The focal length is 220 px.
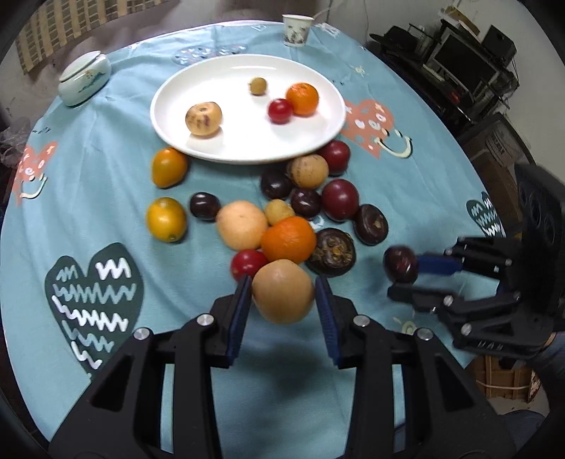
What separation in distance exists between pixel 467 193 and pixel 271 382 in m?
0.410

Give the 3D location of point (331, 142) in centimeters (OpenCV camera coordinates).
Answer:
(5.3, -9.0, 22.1)

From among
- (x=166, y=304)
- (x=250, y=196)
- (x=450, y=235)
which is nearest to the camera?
(x=166, y=304)

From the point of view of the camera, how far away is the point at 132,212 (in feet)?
0.608

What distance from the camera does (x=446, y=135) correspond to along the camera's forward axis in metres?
0.338

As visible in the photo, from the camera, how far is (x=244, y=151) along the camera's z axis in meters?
0.227

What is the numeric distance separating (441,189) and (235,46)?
0.496m

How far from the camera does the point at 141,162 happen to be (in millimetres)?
210

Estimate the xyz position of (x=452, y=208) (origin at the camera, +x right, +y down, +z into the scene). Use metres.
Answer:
(0.263, -0.025, 0.259)

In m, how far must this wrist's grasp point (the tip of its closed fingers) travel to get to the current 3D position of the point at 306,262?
0.063

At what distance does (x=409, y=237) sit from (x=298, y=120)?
202 mm

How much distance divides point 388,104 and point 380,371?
41.9cm

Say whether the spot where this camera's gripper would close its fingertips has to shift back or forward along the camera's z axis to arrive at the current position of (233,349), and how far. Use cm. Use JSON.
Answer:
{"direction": "back", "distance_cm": 6.1}

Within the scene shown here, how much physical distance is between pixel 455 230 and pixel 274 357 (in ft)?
0.946

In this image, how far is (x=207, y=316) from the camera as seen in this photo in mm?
78

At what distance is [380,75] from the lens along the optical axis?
0.366 m

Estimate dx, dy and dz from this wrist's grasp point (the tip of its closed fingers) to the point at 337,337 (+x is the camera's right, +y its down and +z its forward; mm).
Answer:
(21, 7, -59)

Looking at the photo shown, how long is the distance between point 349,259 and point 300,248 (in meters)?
0.051

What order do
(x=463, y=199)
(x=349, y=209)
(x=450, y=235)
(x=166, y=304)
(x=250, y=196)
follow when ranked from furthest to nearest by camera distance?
(x=463, y=199) → (x=450, y=235) → (x=250, y=196) → (x=349, y=209) → (x=166, y=304)

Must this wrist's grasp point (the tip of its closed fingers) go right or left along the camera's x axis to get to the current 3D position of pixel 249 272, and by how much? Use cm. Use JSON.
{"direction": "left", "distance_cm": 2.5}

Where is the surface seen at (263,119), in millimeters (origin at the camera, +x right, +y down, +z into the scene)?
(-24, -133, 254)

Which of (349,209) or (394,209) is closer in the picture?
(349,209)

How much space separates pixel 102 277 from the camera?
15.4 cm

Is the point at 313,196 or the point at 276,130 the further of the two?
the point at 276,130

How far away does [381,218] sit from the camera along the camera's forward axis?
20.9 centimetres

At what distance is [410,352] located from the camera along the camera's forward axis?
0.198ft
